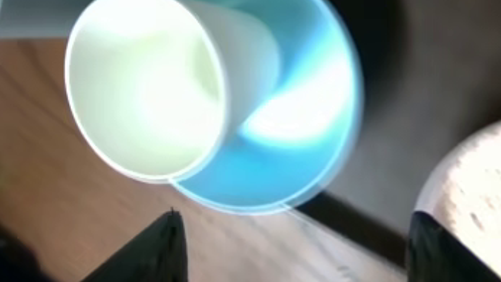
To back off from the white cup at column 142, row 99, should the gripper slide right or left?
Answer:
right
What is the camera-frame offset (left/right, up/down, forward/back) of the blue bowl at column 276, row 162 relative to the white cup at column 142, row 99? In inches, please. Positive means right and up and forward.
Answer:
[2.3, -1.4, 1.7]
